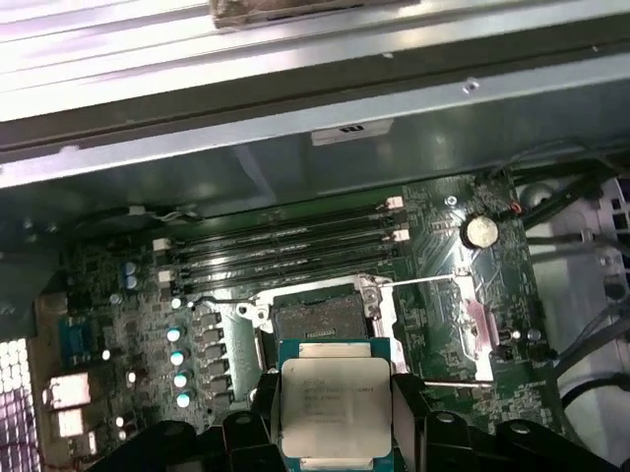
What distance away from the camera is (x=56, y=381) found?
0.732ft

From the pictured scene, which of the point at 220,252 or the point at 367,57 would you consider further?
the point at 220,252

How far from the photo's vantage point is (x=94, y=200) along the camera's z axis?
0.186m

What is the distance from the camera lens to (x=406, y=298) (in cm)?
25.2

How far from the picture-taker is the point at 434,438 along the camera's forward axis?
10.1 centimetres

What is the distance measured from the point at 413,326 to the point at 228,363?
4.77 inches

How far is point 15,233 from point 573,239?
0.333 meters

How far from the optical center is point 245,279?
254mm

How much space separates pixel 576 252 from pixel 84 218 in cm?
30.8

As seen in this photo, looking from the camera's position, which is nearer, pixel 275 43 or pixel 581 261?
pixel 581 261

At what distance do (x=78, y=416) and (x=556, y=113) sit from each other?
290 mm

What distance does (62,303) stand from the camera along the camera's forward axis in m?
0.232

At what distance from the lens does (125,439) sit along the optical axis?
0.782ft

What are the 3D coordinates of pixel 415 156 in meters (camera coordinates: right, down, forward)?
(0.053, -0.043, 0.201)

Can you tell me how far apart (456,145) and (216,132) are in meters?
0.128

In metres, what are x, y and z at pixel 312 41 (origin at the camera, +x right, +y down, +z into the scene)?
(0.000, -0.149, 0.290)

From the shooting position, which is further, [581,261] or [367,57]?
[581,261]

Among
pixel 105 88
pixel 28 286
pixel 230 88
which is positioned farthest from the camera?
pixel 105 88

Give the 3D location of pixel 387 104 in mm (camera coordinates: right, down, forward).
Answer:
(21, -38, 110)

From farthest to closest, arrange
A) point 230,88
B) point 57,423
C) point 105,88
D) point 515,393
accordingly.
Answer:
point 105,88
point 515,393
point 57,423
point 230,88

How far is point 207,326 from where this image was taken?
248mm

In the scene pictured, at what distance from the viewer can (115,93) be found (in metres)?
0.289

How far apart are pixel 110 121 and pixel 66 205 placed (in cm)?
9.4
